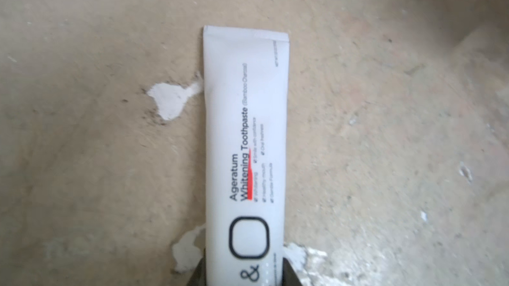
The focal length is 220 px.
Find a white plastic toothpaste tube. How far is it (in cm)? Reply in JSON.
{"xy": [245, 55], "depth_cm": 10.8}
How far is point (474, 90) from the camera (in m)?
0.14
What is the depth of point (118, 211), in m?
0.10
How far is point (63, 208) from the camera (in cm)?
9.9
